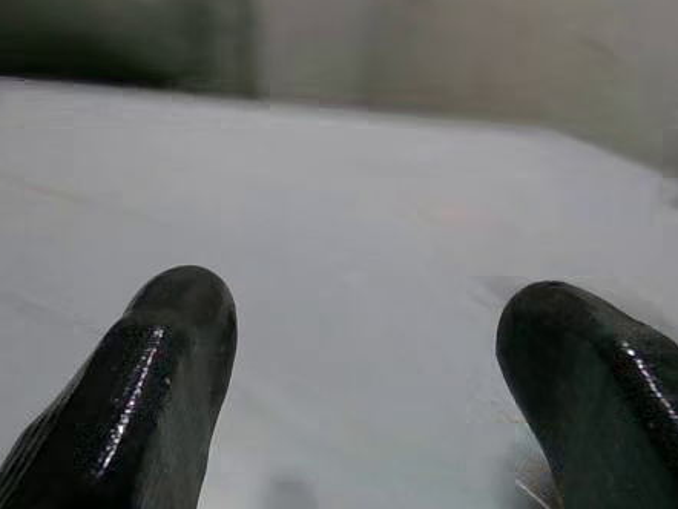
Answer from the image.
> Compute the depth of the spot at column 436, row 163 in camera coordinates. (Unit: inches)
~26.7 in.
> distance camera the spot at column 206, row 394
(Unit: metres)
~0.084 m.
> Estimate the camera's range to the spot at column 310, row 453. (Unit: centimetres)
~22.0 cm.
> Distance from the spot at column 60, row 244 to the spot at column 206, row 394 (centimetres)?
~30.1 cm.
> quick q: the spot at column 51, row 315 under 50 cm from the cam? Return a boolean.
True
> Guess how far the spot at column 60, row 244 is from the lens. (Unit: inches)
~13.7 in.
